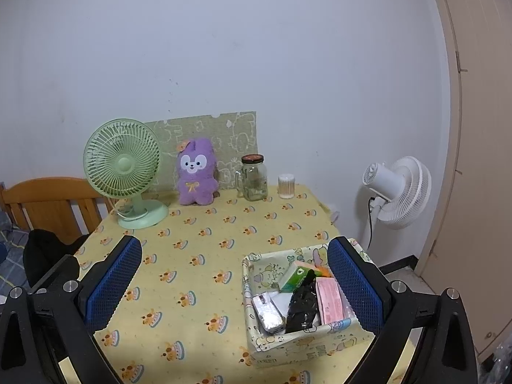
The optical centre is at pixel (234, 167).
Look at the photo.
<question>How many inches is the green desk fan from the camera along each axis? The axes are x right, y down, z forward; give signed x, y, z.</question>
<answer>-10.7, -1.0, 20.3</answer>
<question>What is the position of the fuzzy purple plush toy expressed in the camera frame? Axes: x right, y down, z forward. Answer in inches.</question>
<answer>-4.7, 0.1, 28.5</answer>
